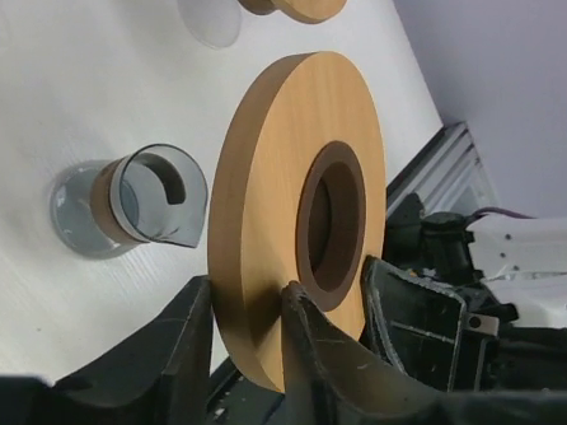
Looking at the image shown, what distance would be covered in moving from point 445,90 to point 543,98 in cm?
15.4

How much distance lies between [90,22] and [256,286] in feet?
1.362

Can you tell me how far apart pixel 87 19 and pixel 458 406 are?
0.503 meters

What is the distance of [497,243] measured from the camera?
1.875 feet

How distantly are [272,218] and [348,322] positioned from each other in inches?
3.10

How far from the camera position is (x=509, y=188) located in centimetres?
93.9

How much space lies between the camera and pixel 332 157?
6.91 inches

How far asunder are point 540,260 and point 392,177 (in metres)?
0.265

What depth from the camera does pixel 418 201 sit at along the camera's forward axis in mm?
789

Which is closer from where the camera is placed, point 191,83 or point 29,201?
point 29,201

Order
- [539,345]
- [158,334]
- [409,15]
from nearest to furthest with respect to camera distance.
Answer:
1. [158,334]
2. [539,345]
3. [409,15]

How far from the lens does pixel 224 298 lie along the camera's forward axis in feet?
0.447

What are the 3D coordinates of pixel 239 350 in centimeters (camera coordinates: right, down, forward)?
(-1.3, 4.0, 14.3)

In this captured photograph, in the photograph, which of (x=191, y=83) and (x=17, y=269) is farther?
(x=191, y=83)

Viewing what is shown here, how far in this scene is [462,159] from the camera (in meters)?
0.894

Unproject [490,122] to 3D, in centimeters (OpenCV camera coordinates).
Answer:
(35.2, -15.3, 88.5)

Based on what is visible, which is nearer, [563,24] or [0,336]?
[0,336]

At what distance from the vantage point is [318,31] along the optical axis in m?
0.674

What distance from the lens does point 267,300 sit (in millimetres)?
144

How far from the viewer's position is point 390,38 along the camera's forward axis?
78.6 cm

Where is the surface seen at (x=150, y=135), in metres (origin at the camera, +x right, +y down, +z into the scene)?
(-0.133, -0.077, 0.489)

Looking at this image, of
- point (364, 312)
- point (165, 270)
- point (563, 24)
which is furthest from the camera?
point (563, 24)

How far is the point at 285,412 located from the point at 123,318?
232 mm
